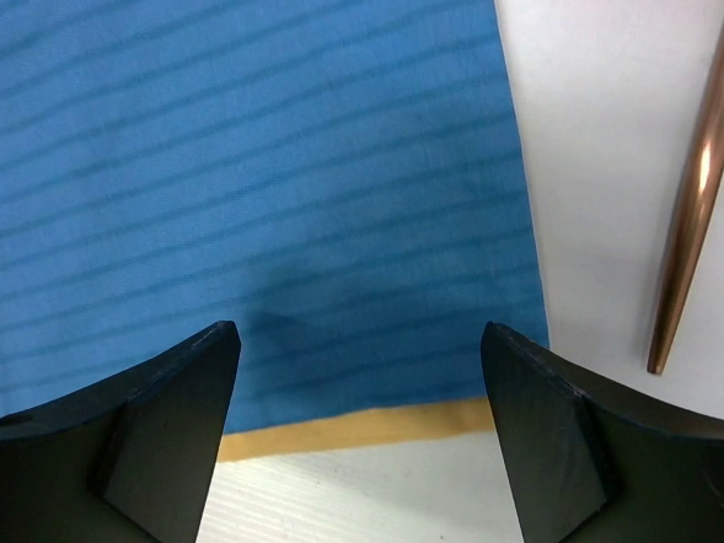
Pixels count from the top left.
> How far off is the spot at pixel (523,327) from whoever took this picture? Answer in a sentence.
The spot at pixel (523,327) sits 15.7 centimeters from the camera.
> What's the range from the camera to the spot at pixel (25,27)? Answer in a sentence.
The distance from the camera to the spot at pixel (25,27) is 16.1 centimeters.
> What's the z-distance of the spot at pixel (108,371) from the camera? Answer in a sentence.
The picture puts the spot at pixel (108,371) at a depth of 18.4 centimeters.
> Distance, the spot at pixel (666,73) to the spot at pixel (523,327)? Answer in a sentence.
Taking depth into account, the spot at pixel (666,73) and the spot at pixel (523,327) are 8.7 centimeters apart.
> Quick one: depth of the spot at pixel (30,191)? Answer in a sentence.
The depth at the spot at pixel (30,191) is 17.3 centimeters.
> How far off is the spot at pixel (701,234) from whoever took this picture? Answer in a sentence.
The depth of the spot at pixel (701,234) is 14.6 centimeters.
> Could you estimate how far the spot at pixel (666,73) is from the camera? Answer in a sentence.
The spot at pixel (666,73) lies at roughly 14.0 centimeters from the camera.
